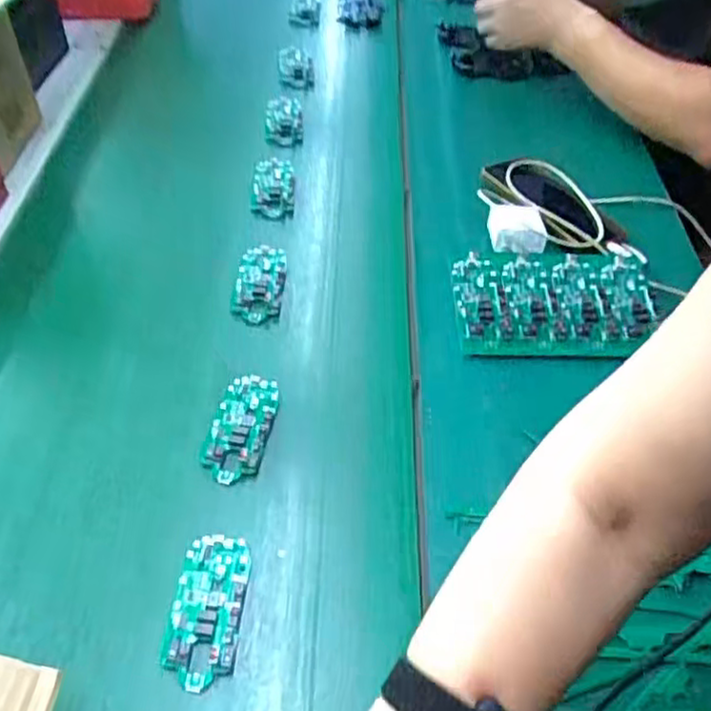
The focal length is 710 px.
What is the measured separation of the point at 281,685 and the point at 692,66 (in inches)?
30.96

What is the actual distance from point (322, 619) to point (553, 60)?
758mm

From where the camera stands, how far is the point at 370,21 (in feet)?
3.184

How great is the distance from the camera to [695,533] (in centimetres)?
30.0

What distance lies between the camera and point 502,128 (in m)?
0.946

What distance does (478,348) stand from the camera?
61.4 centimetres

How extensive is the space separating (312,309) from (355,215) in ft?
0.504

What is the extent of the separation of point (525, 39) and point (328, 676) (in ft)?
2.853

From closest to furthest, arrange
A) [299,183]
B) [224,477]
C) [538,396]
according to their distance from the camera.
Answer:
[224,477]
[538,396]
[299,183]

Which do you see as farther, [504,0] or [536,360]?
[504,0]

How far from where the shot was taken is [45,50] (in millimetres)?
840

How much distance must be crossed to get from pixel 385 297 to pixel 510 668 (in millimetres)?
443

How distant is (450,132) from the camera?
94.5 centimetres

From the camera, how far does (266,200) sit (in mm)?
723

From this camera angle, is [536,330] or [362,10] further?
[362,10]

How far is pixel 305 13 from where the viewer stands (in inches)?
37.49

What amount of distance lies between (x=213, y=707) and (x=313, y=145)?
1.935ft

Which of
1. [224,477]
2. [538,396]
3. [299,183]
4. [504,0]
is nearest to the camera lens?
[224,477]

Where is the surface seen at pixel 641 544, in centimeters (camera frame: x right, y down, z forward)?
(12.6, 8.4, 31.2)

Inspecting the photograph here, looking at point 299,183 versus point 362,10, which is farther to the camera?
point 362,10

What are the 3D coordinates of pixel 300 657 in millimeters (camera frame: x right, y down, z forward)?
(-35, 194, 453)

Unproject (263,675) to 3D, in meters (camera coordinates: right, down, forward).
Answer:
(-0.057, 0.199, 0.438)

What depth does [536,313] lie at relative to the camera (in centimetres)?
63.7
